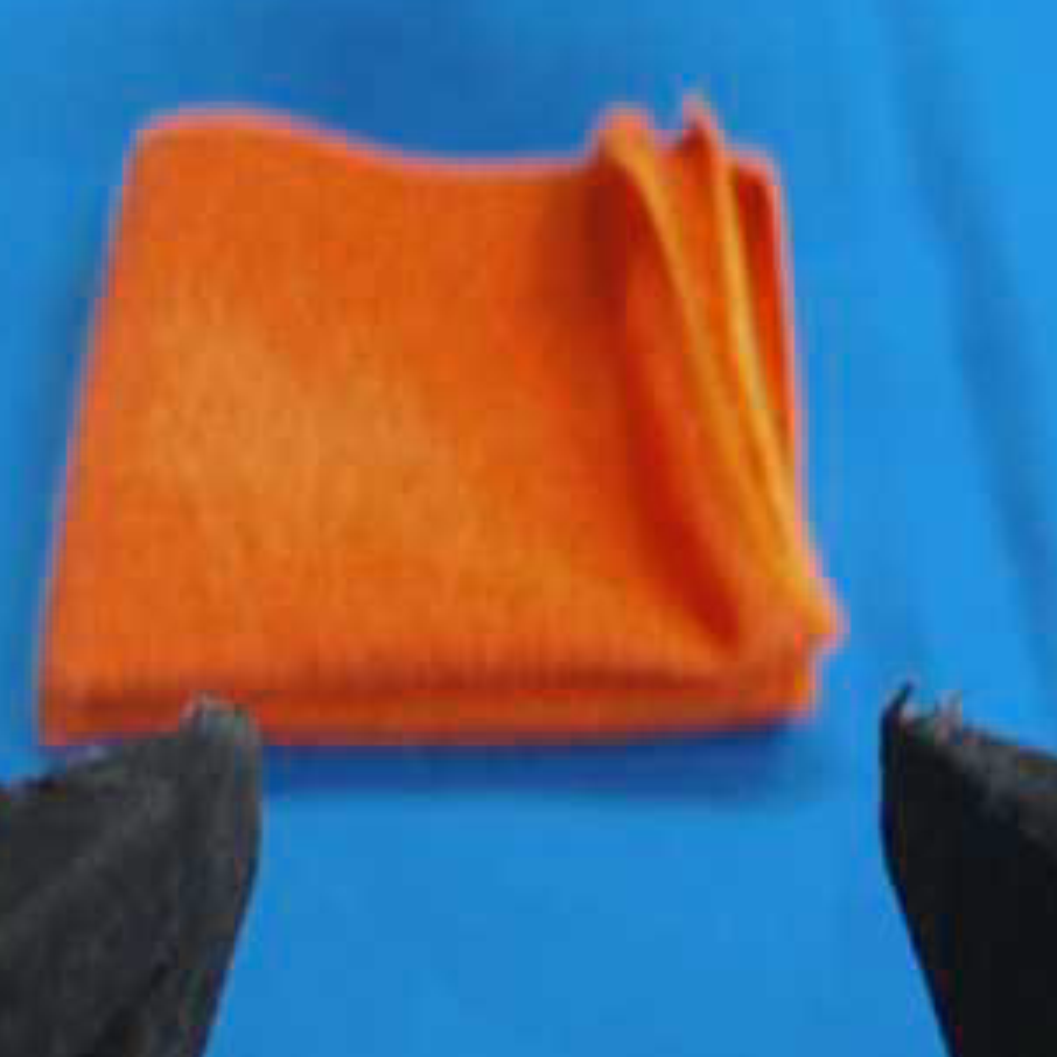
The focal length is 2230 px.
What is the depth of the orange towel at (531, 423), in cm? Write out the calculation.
Physical size ≈ 13.9 cm
Opposite edges: (74, 430), (795, 420)
Apparent size = √((795 - 74)² + (430 - 420)²) = 721 px
Distance = focal length × physical size / apparent size = 2230 × 13.9 / 721 = 43.0 cm
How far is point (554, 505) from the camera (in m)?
0.419
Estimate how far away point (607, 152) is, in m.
0.452
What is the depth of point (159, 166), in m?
0.468
